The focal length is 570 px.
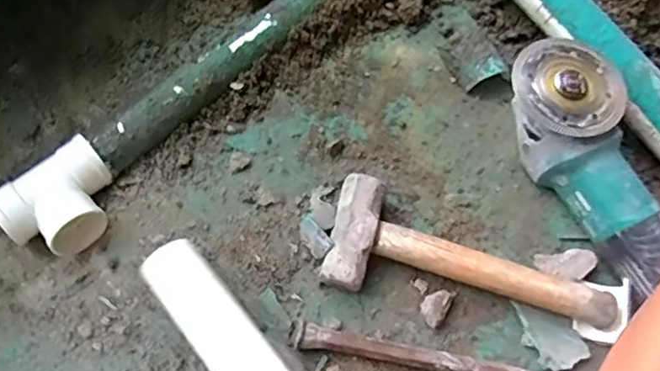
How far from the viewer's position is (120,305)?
50.3cm

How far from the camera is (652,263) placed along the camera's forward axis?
50.9cm

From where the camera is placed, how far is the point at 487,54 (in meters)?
0.610

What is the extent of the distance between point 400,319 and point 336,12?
321mm

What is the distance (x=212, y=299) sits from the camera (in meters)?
0.470

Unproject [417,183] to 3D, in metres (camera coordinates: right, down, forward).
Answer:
(0.085, -0.002, 0.582)

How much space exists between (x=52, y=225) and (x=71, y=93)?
0.150 metres

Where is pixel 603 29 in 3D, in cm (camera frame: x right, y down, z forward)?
(25.6, -14.8, 57.9)

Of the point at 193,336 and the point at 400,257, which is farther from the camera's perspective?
the point at 400,257

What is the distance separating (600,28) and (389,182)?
0.246m

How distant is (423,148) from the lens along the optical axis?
1.950 ft

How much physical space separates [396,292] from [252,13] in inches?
12.94

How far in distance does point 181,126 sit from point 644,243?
1.402 feet

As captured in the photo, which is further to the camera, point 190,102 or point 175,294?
point 190,102

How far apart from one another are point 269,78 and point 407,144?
15.7 centimetres

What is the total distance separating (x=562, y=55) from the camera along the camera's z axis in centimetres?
54.7

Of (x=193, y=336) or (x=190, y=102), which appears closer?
(x=193, y=336)

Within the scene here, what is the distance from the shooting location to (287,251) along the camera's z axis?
539 millimetres

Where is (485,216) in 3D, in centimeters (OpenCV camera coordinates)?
(14.8, 3.0, 57.4)

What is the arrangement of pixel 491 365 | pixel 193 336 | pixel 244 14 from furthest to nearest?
pixel 244 14 → pixel 491 365 → pixel 193 336

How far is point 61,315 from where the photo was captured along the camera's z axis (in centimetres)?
49.4

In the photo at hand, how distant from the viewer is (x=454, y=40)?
2.034 feet

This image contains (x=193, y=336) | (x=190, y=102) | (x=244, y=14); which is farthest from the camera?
(x=244, y=14)
